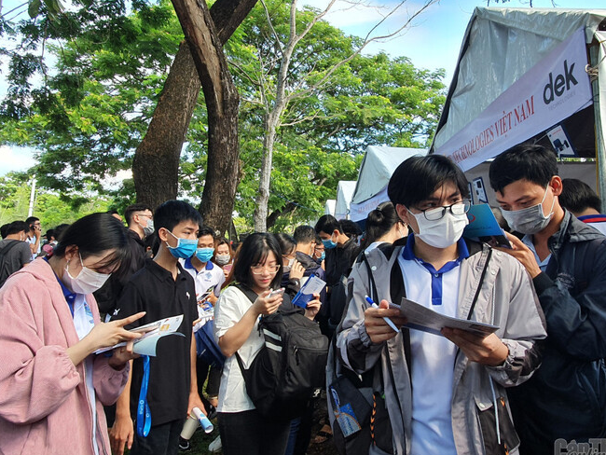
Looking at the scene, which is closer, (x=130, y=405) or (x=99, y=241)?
(x=99, y=241)

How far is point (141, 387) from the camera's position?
2272mm

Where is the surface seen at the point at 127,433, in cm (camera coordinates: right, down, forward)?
(-90, 105, 214)

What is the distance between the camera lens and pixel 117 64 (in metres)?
11.1

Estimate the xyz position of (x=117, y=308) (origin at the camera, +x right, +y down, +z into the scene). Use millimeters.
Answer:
(-1027, 447, 2312)

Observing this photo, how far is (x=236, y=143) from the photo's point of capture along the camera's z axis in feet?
15.8

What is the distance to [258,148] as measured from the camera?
518 inches

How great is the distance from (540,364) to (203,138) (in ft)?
45.9

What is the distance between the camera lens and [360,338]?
1.48 metres

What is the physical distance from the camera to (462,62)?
14.4 feet

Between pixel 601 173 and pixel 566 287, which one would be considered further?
pixel 601 173

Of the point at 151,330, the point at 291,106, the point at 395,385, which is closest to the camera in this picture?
the point at 395,385

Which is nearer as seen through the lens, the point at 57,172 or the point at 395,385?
the point at 395,385

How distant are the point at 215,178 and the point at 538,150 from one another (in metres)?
3.55

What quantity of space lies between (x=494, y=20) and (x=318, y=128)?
17.3m

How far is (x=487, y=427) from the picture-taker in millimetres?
1365

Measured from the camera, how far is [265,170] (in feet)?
41.9

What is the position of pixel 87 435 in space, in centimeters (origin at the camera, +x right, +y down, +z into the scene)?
(-86, 83, 166)

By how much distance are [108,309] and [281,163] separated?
41.8 ft

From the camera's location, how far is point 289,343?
226cm

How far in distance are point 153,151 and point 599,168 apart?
4219mm

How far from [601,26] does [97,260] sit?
2942mm

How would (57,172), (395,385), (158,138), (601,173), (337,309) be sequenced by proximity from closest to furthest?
(395,385)
(601,173)
(337,309)
(158,138)
(57,172)
